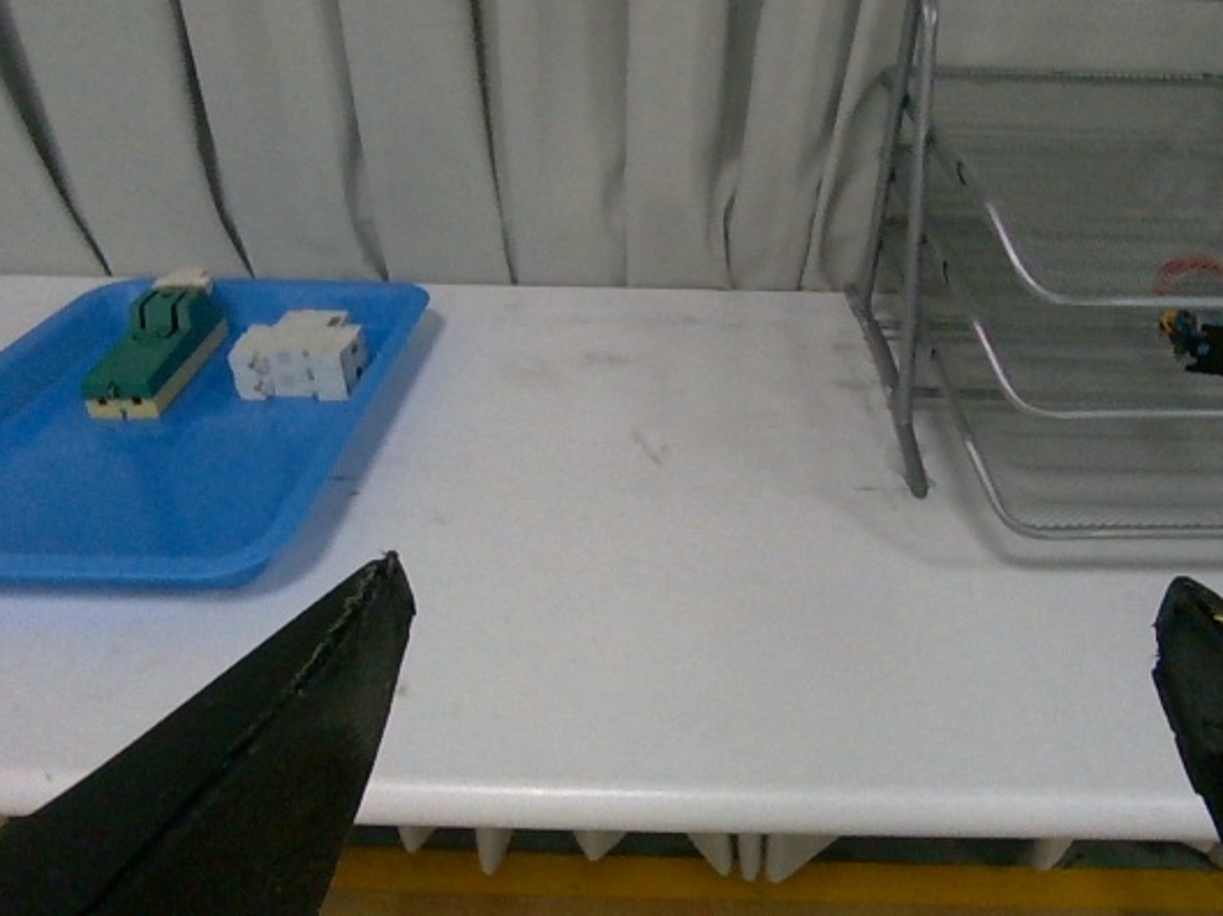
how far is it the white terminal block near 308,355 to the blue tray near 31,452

Approximately 170mm

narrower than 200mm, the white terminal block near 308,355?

Yes

